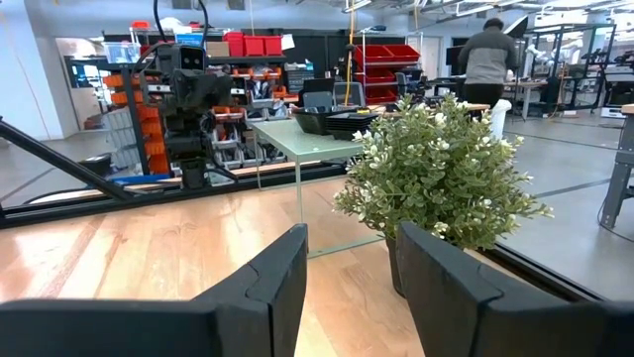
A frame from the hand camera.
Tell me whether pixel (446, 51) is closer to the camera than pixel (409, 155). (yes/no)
no

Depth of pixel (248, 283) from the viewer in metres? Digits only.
0.07

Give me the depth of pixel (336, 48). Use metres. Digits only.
4.40

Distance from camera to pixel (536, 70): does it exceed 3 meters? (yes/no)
yes

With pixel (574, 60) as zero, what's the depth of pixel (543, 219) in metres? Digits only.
-2.24

